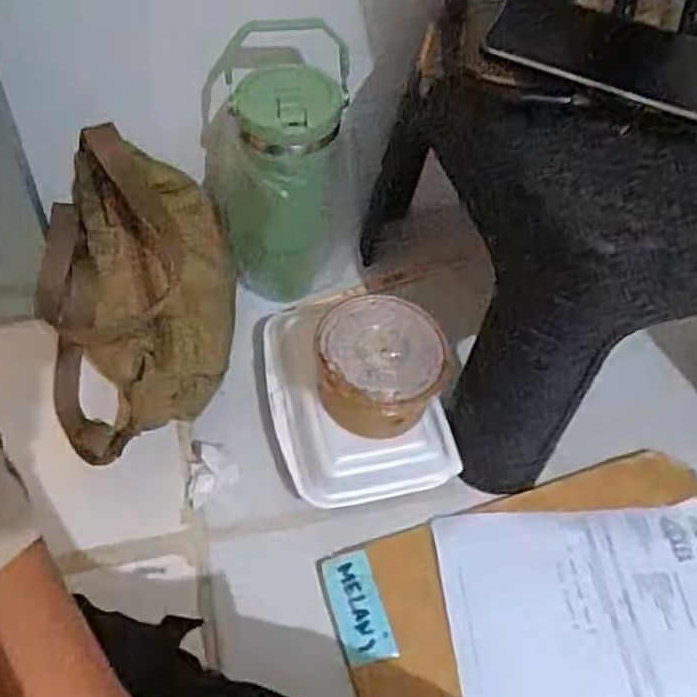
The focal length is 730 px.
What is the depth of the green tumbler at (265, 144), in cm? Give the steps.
Opposite edges: (274, 19), (274, 302)
Physical size ≈ 24.9 cm
Size in pixels = 302 - 19 = 283 px
Distance from the camera = focal length * physical size / size in pixels = 730 * 24.9 / 283 = 64.2 cm
